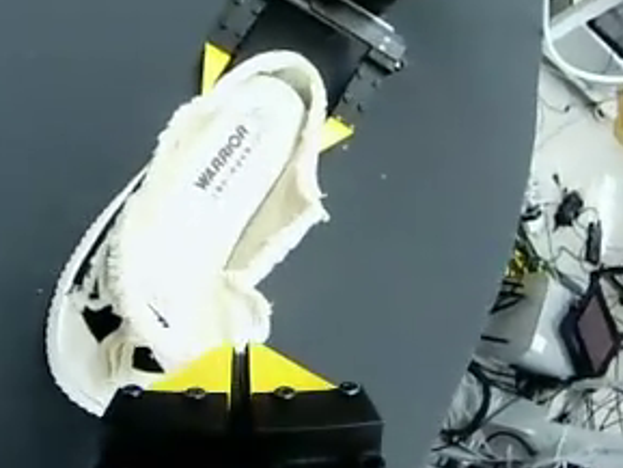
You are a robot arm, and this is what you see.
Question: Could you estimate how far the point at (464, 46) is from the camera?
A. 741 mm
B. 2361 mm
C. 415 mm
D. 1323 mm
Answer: C. 415 mm

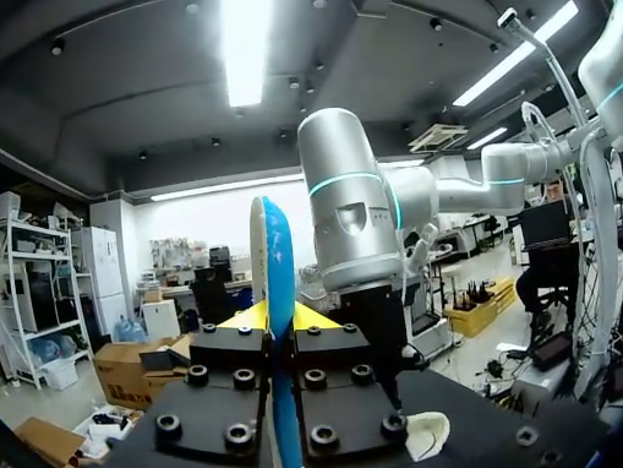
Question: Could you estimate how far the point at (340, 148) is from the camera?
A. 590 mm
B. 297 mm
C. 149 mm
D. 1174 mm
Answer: B. 297 mm

